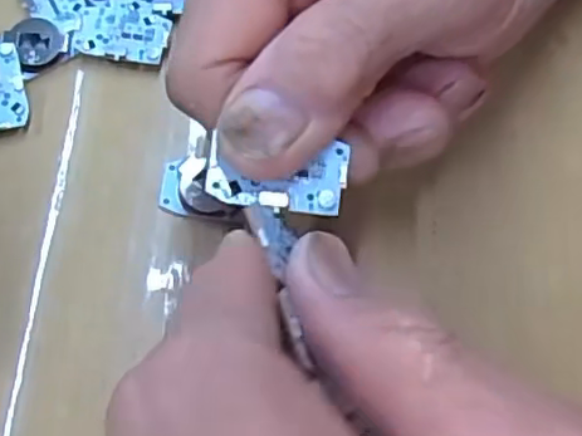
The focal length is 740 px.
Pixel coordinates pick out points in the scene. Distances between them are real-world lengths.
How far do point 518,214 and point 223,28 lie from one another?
114 mm

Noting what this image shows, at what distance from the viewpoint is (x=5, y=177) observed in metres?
0.22

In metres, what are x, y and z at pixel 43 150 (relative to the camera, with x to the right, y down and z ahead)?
(-0.076, -0.021, 0.223)

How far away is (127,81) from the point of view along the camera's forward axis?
236mm

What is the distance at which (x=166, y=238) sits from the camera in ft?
0.70

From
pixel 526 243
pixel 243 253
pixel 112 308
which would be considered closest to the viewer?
pixel 243 253

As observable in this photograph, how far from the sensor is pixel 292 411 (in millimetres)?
102

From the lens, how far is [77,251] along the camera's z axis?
0.682 feet

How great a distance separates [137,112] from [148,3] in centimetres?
3.8

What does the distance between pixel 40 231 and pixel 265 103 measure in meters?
0.09

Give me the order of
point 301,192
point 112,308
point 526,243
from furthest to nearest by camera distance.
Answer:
point 526,243, point 112,308, point 301,192

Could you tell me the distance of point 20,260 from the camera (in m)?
0.21

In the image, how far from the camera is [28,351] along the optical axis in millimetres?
196

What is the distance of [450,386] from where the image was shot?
12.7 cm

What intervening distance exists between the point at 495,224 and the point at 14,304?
0.14 metres

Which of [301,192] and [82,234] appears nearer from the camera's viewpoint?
[301,192]

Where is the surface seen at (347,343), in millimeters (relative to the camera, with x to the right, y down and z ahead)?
(10, 23, 134)

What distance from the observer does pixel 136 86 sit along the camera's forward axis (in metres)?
0.24

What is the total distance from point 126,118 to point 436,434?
14.6cm

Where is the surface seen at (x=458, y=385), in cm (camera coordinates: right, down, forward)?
(2.8, 2.8, 12.7)

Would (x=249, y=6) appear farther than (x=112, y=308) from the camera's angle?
No

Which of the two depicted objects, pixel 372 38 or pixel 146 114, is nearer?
pixel 372 38

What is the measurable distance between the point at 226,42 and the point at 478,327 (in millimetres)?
110
